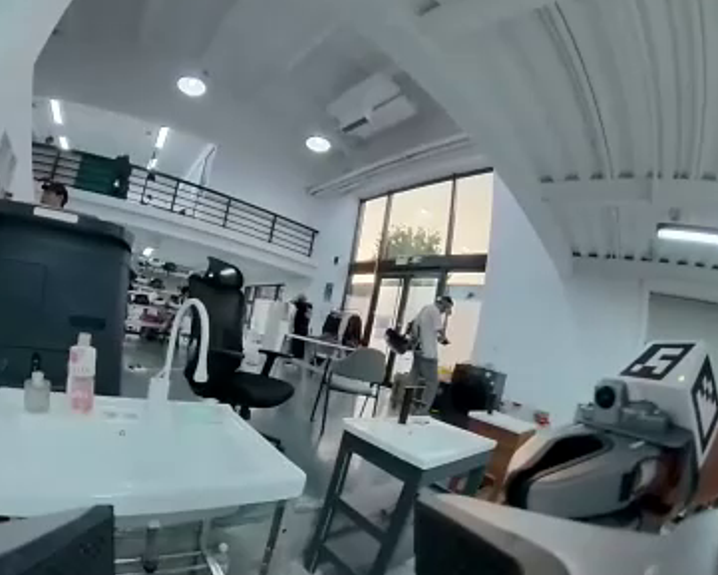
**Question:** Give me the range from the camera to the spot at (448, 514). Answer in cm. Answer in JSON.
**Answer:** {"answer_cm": 6.4}

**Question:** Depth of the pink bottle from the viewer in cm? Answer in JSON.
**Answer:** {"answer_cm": 49.5}

